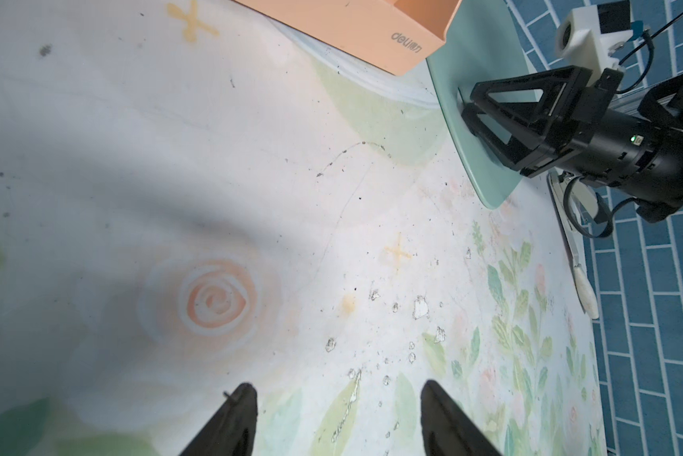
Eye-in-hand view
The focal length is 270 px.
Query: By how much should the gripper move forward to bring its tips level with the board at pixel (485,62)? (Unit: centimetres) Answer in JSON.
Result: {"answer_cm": 35.6}
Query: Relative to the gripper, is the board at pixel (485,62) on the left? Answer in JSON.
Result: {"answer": false}
